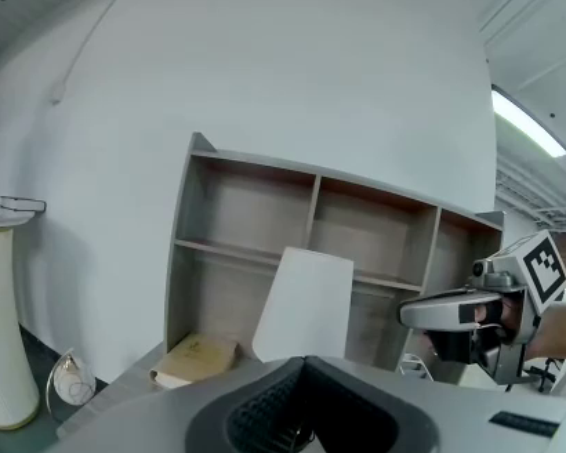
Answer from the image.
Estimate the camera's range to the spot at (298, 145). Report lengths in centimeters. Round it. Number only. 61
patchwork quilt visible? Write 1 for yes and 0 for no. 0
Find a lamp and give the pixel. (305, 308)
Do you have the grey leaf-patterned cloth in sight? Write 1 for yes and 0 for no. 0
